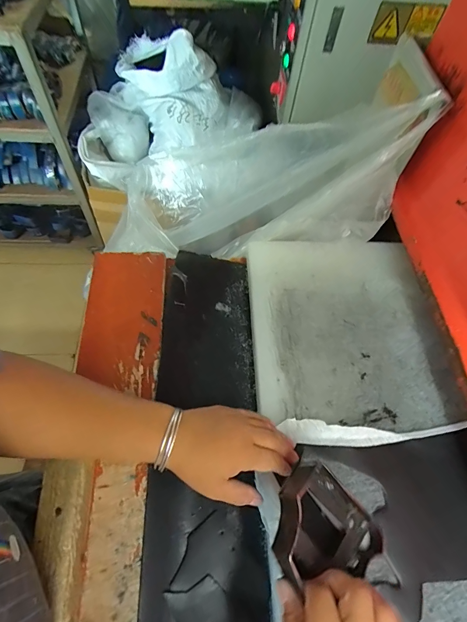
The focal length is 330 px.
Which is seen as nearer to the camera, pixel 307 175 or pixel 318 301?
pixel 318 301

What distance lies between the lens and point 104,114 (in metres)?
1.162

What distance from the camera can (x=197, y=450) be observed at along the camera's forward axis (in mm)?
338

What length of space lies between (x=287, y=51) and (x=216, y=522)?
40.05 inches

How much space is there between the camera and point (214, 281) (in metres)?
0.531

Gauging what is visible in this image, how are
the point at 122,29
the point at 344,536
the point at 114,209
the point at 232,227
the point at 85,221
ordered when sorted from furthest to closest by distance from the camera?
1. the point at 122,29
2. the point at 85,221
3. the point at 114,209
4. the point at 232,227
5. the point at 344,536

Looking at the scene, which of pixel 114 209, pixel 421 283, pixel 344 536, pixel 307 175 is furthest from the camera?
pixel 114 209

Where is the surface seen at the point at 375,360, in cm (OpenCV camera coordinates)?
(19.7, 6.9, 46.1)

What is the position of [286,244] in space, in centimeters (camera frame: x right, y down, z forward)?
(8.7, -11.0, 54.5)

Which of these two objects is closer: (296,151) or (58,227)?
(296,151)

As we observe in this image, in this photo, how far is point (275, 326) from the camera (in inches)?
18.75

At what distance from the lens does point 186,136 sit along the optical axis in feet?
3.916

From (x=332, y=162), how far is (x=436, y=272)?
0.754 feet

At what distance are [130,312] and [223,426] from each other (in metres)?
0.223

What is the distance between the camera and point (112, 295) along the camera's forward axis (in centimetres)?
48.3

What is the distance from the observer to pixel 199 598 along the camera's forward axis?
351 millimetres

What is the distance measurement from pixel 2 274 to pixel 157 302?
1485mm

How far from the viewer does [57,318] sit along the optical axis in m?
1.853

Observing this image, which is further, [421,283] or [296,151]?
[296,151]

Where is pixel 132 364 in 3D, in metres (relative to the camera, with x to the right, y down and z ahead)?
(-0.138, 0.073, 0.453)

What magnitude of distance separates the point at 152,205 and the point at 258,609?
0.729 metres

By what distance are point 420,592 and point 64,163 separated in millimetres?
1460

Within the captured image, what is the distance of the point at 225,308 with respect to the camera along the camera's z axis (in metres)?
0.524
